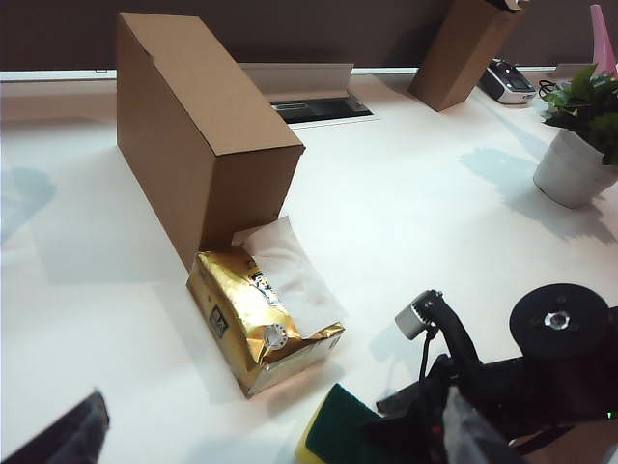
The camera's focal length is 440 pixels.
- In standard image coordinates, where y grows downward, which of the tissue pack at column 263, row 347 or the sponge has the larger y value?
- The sponge
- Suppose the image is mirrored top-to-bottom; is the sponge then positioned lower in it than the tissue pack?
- No
